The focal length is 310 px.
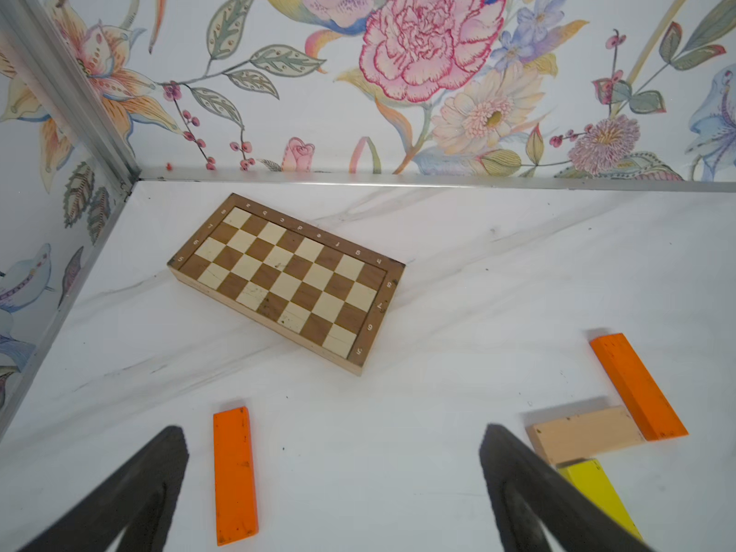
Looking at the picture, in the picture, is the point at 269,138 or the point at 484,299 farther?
the point at 269,138

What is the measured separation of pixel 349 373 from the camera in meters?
0.31

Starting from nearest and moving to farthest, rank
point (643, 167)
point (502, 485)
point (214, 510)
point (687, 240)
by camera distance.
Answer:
point (502, 485) < point (214, 510) < point (687, 240) < point (643, 167)

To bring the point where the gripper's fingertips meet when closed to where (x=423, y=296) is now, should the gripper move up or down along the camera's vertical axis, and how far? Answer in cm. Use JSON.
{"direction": "up", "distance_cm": 2.6}

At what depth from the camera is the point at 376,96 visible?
0.41m

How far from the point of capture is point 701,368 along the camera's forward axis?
0.35m

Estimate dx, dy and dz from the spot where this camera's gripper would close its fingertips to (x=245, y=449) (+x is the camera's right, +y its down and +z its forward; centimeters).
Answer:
(-9.4, 8.8, 15.9)

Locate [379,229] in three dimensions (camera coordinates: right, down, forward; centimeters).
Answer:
(1.2, -5.8, 41.1)

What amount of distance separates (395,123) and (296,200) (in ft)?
0.57

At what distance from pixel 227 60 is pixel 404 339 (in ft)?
1.23

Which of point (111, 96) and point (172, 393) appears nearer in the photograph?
point (172, 393)

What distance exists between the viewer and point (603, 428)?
0.971 ft

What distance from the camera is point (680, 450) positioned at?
1.007 ft

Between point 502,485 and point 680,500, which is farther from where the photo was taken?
point 680,500

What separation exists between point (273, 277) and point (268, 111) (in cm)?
23.4

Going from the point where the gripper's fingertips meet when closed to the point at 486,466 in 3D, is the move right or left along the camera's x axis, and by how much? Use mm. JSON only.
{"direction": "right", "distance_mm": 46}

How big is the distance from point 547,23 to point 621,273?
0.28 m

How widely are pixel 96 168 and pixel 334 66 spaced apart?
14.66 inches

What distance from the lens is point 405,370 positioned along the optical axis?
0.32m

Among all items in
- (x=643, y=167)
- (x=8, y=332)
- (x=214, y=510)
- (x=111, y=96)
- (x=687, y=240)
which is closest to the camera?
(x=214, y=510)

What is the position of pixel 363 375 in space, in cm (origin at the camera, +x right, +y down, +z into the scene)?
(-0.7, 9.2, 31.2)

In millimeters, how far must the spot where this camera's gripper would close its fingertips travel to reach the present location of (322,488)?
205

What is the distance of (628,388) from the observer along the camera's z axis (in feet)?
1.04

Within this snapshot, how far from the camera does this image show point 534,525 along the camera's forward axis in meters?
0.09

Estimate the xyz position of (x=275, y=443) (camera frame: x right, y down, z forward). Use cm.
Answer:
(-8.4, 14.0, 27.2)

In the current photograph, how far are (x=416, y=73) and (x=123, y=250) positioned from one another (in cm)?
42.4

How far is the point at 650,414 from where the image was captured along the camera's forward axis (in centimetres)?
30.6
